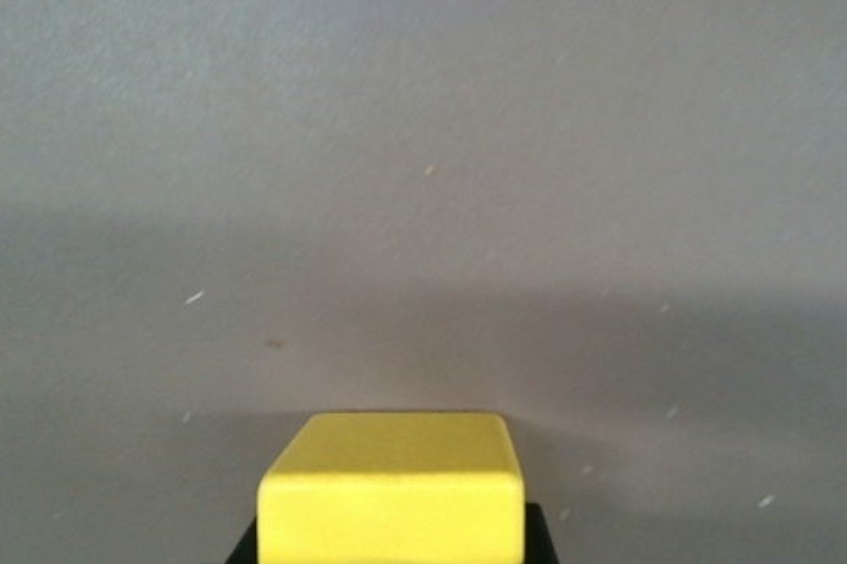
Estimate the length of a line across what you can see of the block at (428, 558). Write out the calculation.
Actual size ≈ 4.9 cm
Opposite edges: (258, 558), (523, 558)
Size in pixels = 523 - 258 = 265 px
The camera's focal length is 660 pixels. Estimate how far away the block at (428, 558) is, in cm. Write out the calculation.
Distance from the camera = focal length × actual size / size in pixels = 660 × 4.9 / 265 = 12.2 cm
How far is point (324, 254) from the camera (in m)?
0.163
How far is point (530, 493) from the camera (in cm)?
17.1
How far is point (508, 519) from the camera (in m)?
0.121
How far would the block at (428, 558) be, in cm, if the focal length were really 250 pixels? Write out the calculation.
Distance from the camera = focal length × actual size / size in pixels = 250 × 4.9 / 265 = 4.6 cm
